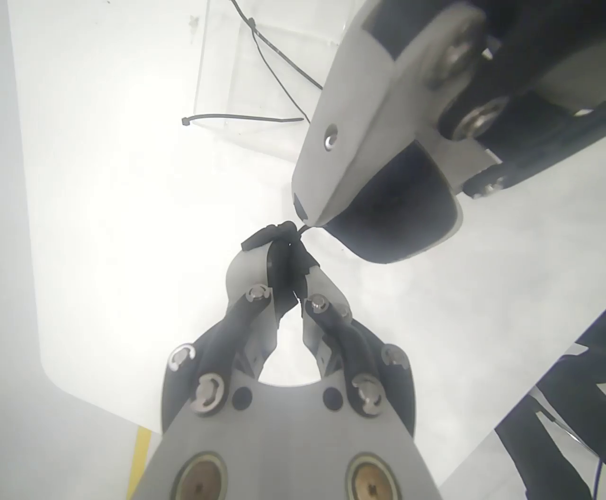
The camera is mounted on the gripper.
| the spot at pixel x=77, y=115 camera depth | 0.220 meters |
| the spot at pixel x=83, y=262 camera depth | 0.274 meters |
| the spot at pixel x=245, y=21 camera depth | 0.171 meters |
